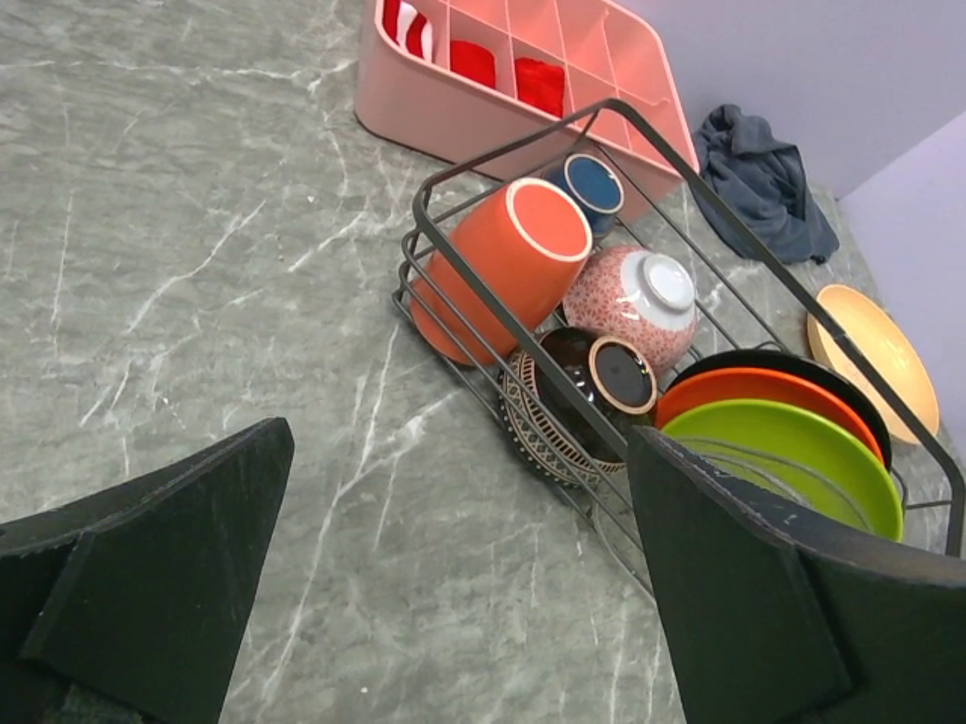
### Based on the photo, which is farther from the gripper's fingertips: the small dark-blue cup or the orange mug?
The small dark-blue cup.

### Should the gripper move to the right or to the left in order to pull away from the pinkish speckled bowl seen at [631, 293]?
Left.

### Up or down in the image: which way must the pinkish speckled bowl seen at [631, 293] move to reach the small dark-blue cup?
Up.

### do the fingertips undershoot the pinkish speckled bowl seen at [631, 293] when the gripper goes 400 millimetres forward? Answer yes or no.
No.

